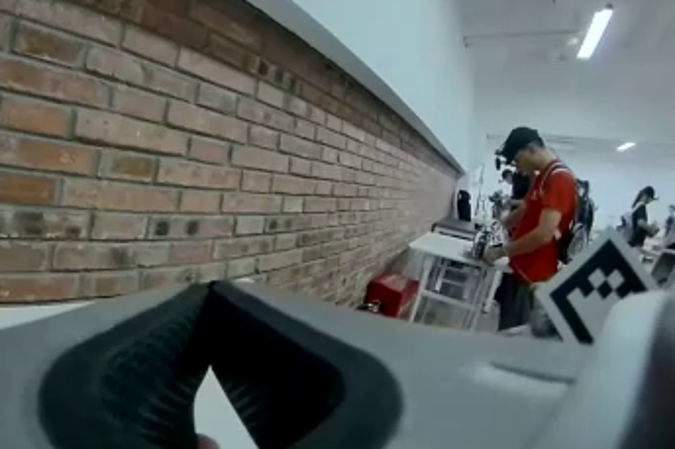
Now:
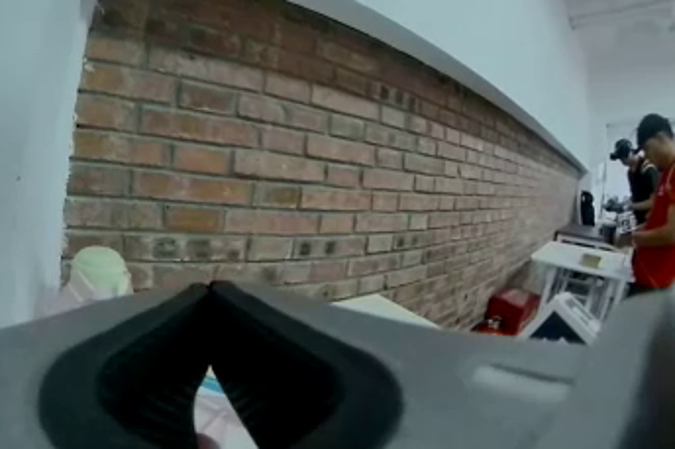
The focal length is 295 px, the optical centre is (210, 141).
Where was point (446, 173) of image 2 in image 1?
[324, 159]
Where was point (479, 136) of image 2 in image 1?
[361, 127]
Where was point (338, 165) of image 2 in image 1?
[204, 138]
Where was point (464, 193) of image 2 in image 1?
[342, 180]
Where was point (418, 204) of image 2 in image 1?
[293, 187]
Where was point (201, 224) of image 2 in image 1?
[32, 194]
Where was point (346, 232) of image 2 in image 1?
[211, 211]
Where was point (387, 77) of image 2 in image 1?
[268, 53]
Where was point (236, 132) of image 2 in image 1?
[81, 88]
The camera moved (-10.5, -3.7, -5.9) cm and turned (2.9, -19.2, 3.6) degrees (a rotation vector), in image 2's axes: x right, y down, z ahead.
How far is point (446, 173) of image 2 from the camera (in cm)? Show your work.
Same point in image 1: (324, 159)
Lens distortion: too large to triangulate
Depth by eye ~ 84.3 cm
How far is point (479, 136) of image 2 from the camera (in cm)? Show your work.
Same point in image 1: (361, 127)
Lens distortion: too large to triangulate
Depth by eye ~ 94.0 cm
